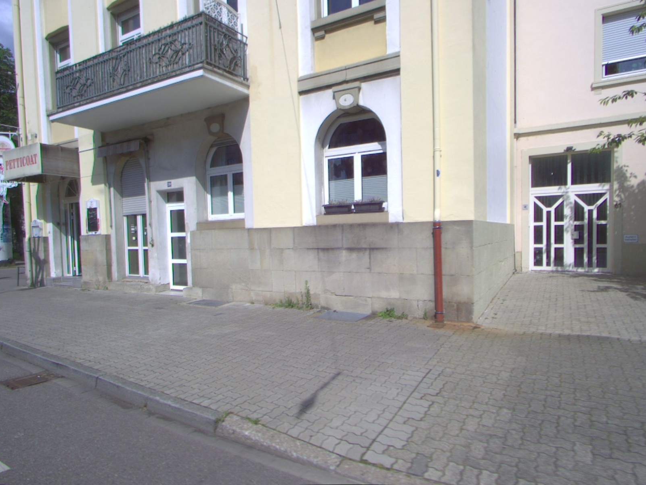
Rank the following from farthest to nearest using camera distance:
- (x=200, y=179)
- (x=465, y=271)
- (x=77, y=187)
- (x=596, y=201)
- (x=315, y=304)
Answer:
(x=77, y=187)
(x=596, y=201)
(x=200, y=179)
(x=315, y=304)
(x=465, y=271)

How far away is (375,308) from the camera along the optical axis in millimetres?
6850

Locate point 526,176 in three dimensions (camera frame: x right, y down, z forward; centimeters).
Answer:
(574, -178, 1090)

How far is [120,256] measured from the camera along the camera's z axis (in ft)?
36.8

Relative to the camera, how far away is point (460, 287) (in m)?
6.05

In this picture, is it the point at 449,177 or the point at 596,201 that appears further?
the point at 596,201

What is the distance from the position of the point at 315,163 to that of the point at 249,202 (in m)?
1.79

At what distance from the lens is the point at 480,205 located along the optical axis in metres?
6.25

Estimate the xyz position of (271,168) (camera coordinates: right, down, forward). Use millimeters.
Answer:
(-1024, -1422, 8066)

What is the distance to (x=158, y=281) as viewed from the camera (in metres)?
10.2

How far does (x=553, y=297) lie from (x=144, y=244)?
32.6 feet

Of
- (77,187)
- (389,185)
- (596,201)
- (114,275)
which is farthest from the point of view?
(77,187)

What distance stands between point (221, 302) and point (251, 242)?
141 cm

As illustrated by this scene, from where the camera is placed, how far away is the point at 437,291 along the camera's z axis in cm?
622

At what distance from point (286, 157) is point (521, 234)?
7252 mm

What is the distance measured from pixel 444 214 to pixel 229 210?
5119 mm

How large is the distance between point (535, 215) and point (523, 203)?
50 cm

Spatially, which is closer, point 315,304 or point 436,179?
point 436,179

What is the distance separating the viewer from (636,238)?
960 centimetres

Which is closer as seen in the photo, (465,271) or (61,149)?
(465,271)

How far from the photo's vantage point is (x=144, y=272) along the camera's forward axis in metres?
11.0

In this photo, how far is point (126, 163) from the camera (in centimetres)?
1113

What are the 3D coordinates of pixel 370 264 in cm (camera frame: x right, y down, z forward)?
(83, 36, 687)
